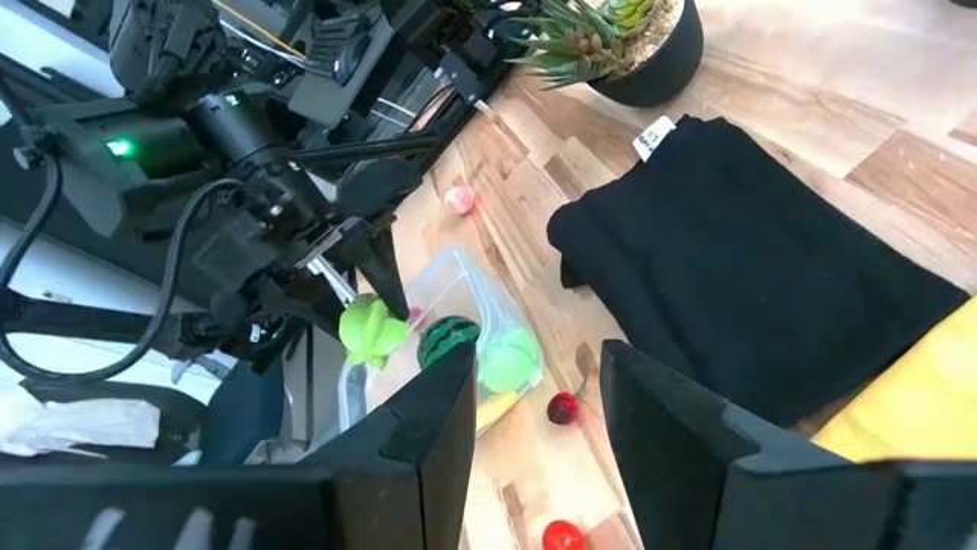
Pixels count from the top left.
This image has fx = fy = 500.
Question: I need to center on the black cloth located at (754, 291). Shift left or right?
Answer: Right

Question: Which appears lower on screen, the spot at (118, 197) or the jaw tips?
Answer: The jaw tips

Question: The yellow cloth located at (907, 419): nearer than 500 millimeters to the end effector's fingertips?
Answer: Yep

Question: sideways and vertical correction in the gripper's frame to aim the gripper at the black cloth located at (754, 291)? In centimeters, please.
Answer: 13.8 centimeters to the right / 5.3 centimeters down

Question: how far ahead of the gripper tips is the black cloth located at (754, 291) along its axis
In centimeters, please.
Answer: 16.9 centimeters

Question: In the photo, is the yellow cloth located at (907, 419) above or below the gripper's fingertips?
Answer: Below

